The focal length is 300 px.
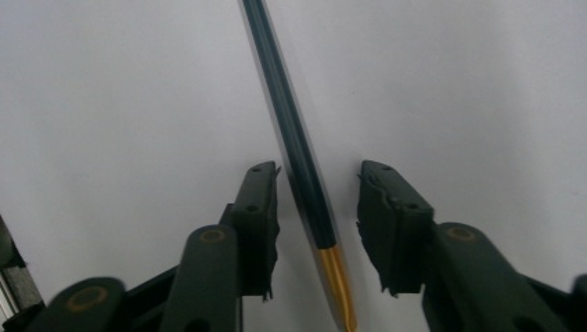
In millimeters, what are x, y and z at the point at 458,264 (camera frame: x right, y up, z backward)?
(30, -18, -54)

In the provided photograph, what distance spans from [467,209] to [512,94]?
0.145 ft

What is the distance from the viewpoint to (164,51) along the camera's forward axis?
10.5 centimetres

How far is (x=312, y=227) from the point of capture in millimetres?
113

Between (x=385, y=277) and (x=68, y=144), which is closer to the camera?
(x=385, y=277)

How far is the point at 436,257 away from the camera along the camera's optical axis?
60 mm

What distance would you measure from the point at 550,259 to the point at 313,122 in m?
0.11

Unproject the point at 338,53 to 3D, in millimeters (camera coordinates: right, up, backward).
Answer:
(16, 39, -105)

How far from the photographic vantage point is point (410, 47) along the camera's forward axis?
0.341 feet

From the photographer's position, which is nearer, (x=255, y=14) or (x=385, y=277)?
(x=385, y=277)

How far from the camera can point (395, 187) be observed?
0.248 feet

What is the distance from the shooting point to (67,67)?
0.11m

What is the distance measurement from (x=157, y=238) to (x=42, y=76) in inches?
2.79

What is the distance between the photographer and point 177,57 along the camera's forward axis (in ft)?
0.34

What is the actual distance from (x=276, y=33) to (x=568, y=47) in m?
0.10

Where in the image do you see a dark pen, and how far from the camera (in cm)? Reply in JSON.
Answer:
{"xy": [294, 141], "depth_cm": 10.7}

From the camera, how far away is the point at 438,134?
109mm

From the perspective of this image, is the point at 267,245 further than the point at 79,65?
No
